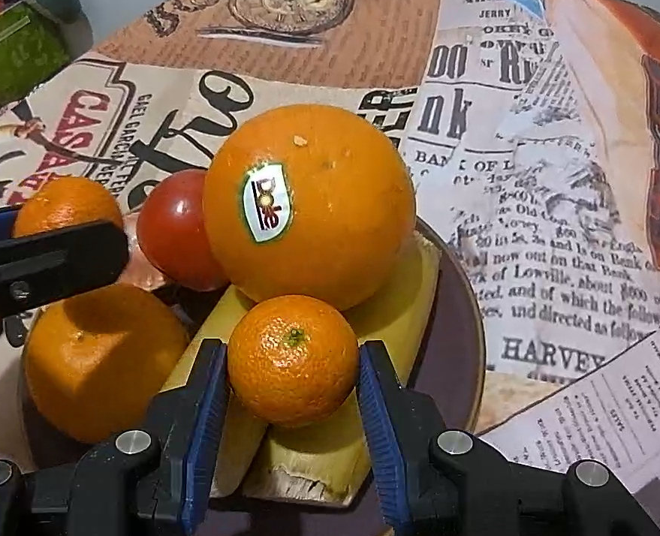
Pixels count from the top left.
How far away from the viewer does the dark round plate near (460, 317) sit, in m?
0.176 meters.
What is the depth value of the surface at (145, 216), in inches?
The camera is 6.6 inches from the surface at (145, 216).
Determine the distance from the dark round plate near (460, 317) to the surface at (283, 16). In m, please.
Looks like 0.363 meters.
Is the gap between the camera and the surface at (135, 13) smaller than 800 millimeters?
No.
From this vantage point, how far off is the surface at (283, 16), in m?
I'd say 0.407 meters.
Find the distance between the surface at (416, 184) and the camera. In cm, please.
Estimated at 25.8 centimeters.
